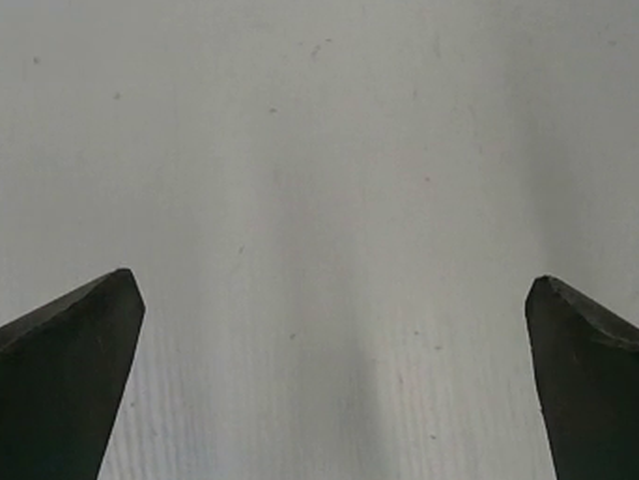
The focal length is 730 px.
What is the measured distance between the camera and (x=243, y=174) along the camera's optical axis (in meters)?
0.307

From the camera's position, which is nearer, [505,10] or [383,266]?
[383,266]

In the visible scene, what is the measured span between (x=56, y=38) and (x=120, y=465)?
0.179 metres

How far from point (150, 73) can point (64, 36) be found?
0.041 m

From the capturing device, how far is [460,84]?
31.9 cm

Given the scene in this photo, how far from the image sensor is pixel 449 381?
0.960ft

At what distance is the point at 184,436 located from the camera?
0.936ft

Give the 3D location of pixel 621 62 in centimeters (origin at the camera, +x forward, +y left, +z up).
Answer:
(32.3, -13.8, 8.1)

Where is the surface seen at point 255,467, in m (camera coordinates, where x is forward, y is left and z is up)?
(0.284, 0.024, -0.087)

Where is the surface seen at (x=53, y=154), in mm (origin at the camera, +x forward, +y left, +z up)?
(306, 109, 36)

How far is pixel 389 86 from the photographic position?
31.7 centimetres

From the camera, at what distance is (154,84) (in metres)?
0.314

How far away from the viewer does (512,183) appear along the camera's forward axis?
1.018ft

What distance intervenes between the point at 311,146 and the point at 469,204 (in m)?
0.072

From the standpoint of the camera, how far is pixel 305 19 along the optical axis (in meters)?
0.322

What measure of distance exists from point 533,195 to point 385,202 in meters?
0.064

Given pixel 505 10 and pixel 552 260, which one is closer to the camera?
pixel 552 260

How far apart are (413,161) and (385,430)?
11.1cm

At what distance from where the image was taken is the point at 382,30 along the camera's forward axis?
0.322 metres

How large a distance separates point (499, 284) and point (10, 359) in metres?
0.231
